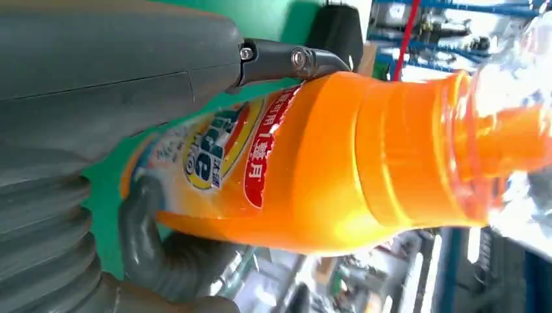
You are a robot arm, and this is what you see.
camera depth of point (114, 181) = 0.324 metres
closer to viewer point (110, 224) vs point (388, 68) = point (110, 224)
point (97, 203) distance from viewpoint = 0.311 metres
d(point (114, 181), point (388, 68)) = 2.600 metres
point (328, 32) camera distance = 0.657 metres
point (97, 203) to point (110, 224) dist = 0.036 metres
